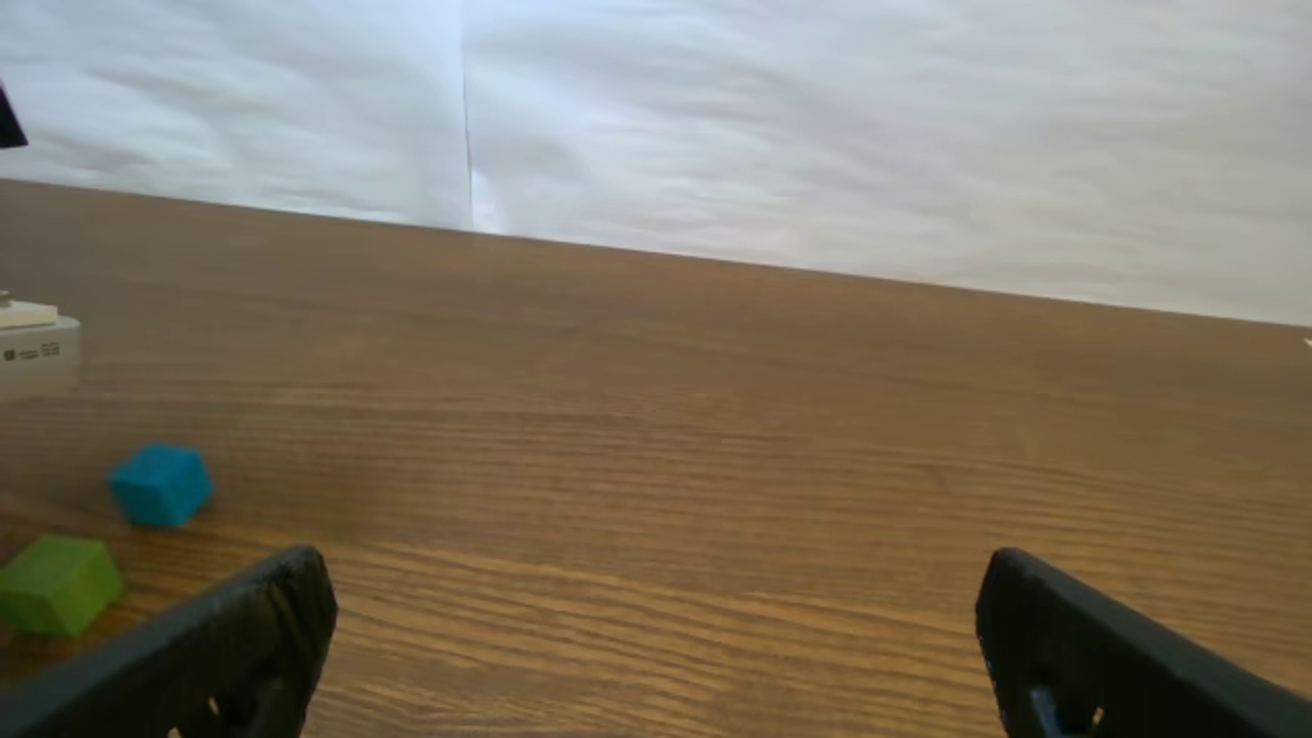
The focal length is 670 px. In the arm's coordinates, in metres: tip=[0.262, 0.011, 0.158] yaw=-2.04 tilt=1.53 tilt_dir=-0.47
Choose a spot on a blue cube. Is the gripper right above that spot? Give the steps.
Blue cube: pixel (162, 486)
Going straight down, the gripper lands: below the image
Gap right in the image ~ -0.219 m
Gap up in the image ~ 0.164 m
Image right, in the arm's axes = (cos(yaw), sin(yaw)) = (cos(-2.04), sin(-2.04)) = (-0.452, -0.892)
Image up, in the arm's axes = (-sin(yaw), cos(yaw)) = (0.892, -0.452)
Move = gap right * image right + gap up * image up = -0.219 * (-0.452, -0.892) + 0.164 * (0.892, -0.452) = (0.245, 0.121) m
Target = tip + move = (0.262, 0.011) + (0.245, 0.121) = (0.507, 0.132) m
Length of the move = sqrt(0.245**2 + 0.121**2) = 0.273 m
Lined up (within 0.02 m)? 0.273 >= 0.02, so no
